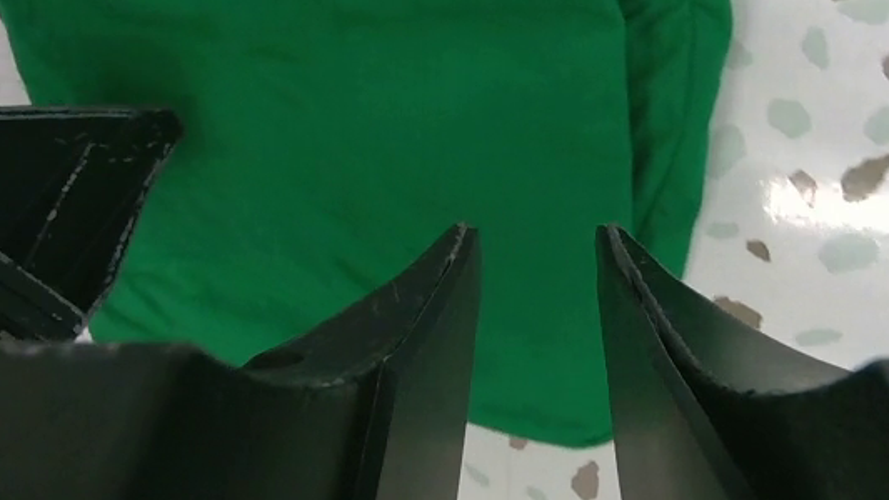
Please report the distance between the fingertips and the fabric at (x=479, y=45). Give it in cm. No need to be exact.
8
